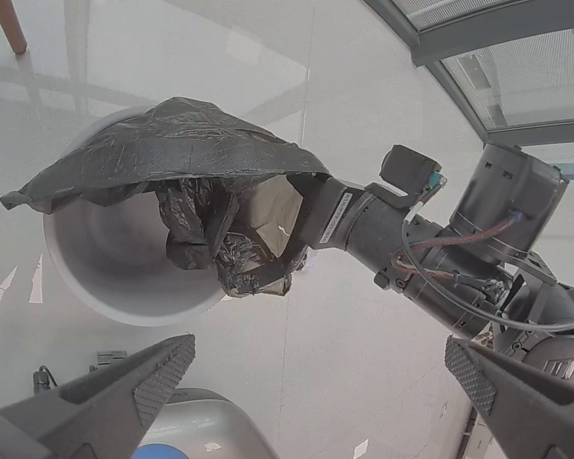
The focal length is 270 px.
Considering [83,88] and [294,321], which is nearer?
[83,88]

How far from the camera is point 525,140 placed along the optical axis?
1668 millimetres

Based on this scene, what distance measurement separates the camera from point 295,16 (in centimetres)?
57.4

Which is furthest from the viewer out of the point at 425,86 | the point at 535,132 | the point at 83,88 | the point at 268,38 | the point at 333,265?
the point at 535,132

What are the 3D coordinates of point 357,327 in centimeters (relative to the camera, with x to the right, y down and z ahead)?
(22.9, 33.2, 84.3)

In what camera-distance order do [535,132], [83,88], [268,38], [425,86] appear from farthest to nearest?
[535,132] > [425,86] > [268,38] > [83,88]

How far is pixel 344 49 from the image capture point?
69.3 centimetres

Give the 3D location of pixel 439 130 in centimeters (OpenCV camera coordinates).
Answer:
(78.0, -50.9, 117.5)

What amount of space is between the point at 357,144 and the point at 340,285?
0.42 metres

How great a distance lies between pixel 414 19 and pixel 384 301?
1.25 metres

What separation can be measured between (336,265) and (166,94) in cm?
59.9

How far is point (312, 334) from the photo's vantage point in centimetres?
71.8

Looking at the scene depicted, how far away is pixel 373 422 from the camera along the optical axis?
998 mm

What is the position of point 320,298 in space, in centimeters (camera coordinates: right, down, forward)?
(9.0, 19.3, 72.4)

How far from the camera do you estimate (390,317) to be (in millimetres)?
983

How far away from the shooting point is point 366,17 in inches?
29.71

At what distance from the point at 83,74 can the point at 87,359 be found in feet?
1.59

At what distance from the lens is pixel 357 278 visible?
2.689 ft

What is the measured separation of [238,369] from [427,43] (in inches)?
58.38

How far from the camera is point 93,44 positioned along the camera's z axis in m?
0.33

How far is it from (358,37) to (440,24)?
0.60 metres

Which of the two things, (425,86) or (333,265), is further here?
(425,86)

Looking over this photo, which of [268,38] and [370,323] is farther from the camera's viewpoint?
[370,323]
